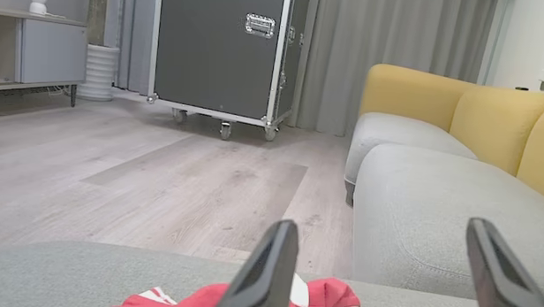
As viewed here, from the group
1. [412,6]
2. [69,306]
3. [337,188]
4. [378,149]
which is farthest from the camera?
[412,6]

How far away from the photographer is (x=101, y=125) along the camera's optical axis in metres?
2.58

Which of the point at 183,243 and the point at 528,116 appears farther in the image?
the point at 528,116

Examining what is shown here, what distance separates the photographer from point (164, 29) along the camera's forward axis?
265.9 cm

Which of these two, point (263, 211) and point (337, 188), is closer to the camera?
point (263, 211)

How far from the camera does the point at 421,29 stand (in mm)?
3449

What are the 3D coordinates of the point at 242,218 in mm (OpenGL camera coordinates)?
(-98, -229, -1557)

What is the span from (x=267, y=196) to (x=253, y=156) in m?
0.65

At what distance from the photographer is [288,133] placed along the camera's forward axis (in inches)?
131.50

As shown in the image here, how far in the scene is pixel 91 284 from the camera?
0.40 m

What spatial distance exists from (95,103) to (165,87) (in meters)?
0.66

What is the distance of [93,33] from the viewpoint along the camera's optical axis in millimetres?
3197

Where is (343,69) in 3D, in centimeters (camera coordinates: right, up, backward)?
(59.2, 68.8, -359.8)

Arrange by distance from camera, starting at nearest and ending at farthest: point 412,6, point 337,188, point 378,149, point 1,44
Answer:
point 378,149, point 337,188, point 1,44, point 412,6

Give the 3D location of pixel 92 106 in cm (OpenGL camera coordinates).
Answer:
(-106.8, 27.4, -300.9)

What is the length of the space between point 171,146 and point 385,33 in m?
2.03

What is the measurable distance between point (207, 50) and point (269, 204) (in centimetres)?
123.2

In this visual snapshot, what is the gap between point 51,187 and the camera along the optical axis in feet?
5.28

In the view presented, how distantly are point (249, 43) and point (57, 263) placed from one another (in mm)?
2277

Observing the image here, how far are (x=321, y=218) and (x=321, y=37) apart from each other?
2.28 metres

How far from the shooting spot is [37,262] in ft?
1.42

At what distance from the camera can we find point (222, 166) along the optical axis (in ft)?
7.13

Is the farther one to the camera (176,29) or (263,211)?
(176,29)
